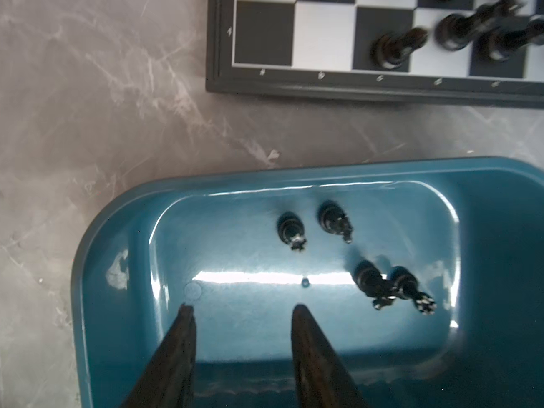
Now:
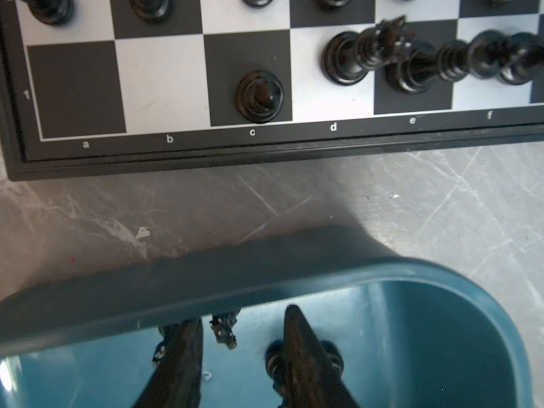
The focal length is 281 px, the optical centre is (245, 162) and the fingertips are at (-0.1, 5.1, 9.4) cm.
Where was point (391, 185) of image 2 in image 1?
[468, 142]
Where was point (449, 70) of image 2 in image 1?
[537, 37]
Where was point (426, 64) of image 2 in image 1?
[518, 36]
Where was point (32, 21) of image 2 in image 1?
out of view
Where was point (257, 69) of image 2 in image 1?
[390, 32]
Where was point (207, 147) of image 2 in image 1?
[348, 84]
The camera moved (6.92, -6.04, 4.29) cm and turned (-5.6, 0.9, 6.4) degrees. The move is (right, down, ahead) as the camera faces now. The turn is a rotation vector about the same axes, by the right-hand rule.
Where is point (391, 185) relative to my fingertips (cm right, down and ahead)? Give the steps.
Same point in image 1: (468, 142)
Lens distortion: small
With the camera's turn undone = (468, 142) rotated by (5.6, -0.9, -6.4) degrees = (459, 90)
Disparity in y = 90 - 185 = -95 px
Pixels from centre = 90 - 162 = -72 px
Depth = (focal length * move down - pixels from centre * move ahead) / disparity = (281 * (-6.04) - (-72) * 4.29) / (-95) = (-1697.24 - (-308.88)) / (-95) = -1388.36 / (-95) = 14.6 cm
Right of the camera = (x - centre x) * depth / focal length = (391 - 245) * 14.6 / 281 = 7.6 cm
Down from the camera = (y - centre y) * depth / focal length = (185 - 162) * 14.6 / 281 = 1.2 cm
Offset = (right, down, depth) - fingertips = (7.6, 1.2, 14.6) - (-0.1, 5.1, 9.4) = (7.7, -3.9, 5.2) cm
Between the fingers? no
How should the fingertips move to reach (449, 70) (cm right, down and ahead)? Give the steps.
Same point in image 1: (537, 37)
Lens distortion: small
With the camera's turn undone = (537, 37) rotated by (5.6, -0.9, -6.4) degrees = (526, -29)
Disparity in y = -29 - 70 = -99 px
Pixels from centre = -29 - 162 = -191 px
Depth = (focal length * move down - pixels from centre * move ahead) / disparity = (281 * (-6.04) - (-191) * 4.29) / (-99) = (-1697.24 - (-819.39)) / (-99) = -877.85 / (-99) = 8.9 cm
Right of the camera ≈ 6.5 cm
Down from the camera ≈ -2.7 cm
Offset = (right, down, depth) - fingertips = (6.5, -2.7, 8.9) - (-0.1, 5.1, 9.4) = (6.6, -7.8, -0.5) cm
Between the fingers? no
